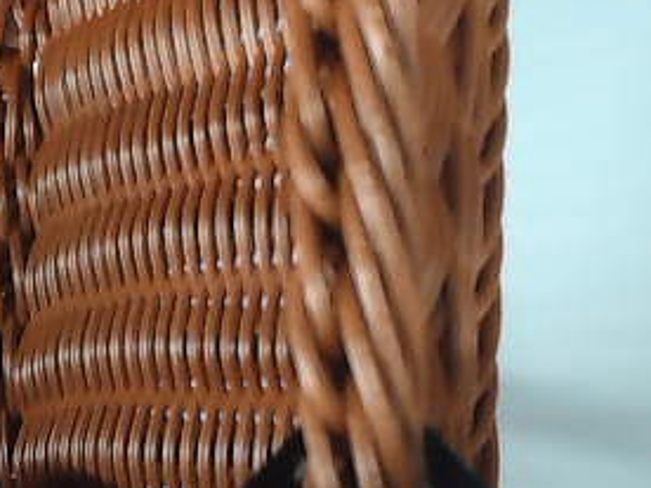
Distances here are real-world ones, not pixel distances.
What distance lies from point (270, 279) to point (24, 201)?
8.8 cm

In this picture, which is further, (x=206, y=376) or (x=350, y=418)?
(x=206, y=376)

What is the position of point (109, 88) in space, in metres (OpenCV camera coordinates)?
(-0.049, -0.035, 0.244)

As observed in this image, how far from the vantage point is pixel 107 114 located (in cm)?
24.3

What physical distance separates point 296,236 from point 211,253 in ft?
0.335

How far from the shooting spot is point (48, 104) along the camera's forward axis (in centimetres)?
26.1

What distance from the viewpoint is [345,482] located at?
10.8 centimetres

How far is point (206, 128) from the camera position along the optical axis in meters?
0.221

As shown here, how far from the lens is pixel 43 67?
0.263 meters

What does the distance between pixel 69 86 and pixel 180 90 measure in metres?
0.041

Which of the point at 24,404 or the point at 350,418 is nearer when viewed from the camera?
the point at 350,418

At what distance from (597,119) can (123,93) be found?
5.46 inches

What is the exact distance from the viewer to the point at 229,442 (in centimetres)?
20.4

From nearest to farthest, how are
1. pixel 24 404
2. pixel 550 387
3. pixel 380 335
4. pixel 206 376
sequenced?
pixel 380 335 → pixel 206 376 → pixel 24 404 → pixel 550 387

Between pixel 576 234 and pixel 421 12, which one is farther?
pixel 576 234

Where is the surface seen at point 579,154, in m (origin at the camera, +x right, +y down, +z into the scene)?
(0.073, -0.026, 0.303)

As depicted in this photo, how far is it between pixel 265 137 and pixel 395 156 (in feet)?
0.336

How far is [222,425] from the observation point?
0.206 meters

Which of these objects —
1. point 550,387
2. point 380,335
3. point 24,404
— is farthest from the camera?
point 550,387

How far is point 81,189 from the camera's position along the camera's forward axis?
0.808 feet

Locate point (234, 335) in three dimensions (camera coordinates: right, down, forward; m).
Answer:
(-0.018, 0.018, 0.207)

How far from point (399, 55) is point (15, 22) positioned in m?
0.179

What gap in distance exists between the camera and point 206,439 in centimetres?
20.8
